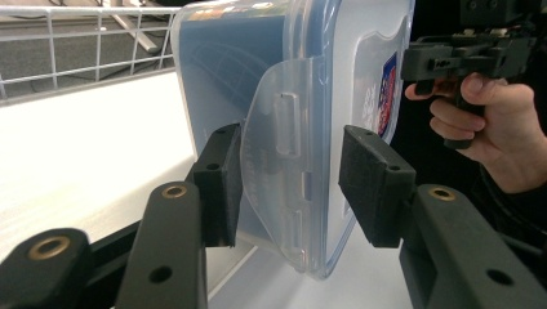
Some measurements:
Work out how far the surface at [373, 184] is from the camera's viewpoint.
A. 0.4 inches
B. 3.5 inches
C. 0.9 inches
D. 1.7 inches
B
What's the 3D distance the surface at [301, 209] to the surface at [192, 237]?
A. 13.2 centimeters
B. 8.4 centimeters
B
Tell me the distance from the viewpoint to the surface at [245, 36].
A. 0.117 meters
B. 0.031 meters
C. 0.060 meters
A
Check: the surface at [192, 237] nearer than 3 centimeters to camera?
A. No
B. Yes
A
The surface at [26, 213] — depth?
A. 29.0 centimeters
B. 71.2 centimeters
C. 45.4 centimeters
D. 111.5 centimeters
A
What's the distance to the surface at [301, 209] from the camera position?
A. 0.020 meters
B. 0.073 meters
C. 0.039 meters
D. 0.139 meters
D
